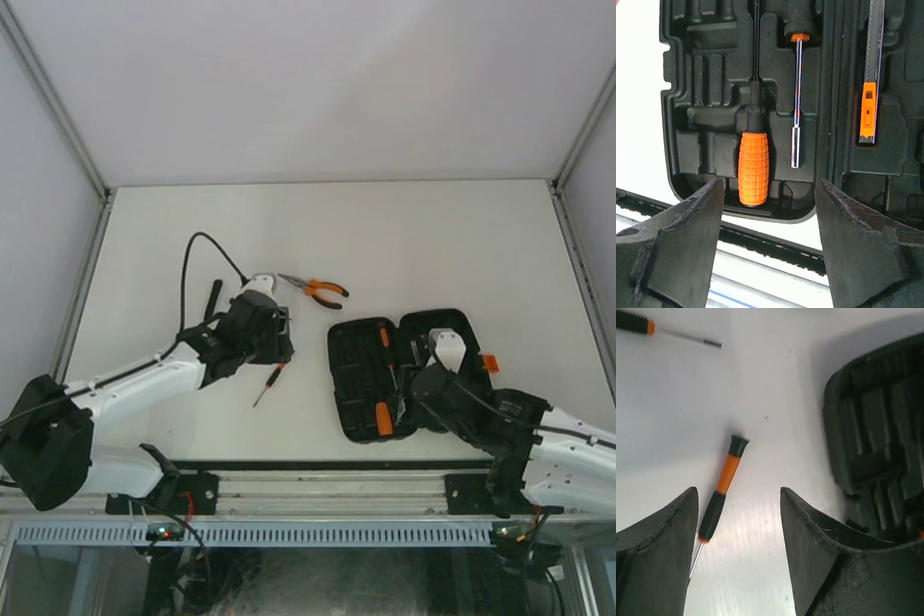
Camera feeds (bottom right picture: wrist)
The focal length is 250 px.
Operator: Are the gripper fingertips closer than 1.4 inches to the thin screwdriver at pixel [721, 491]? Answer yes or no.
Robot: no
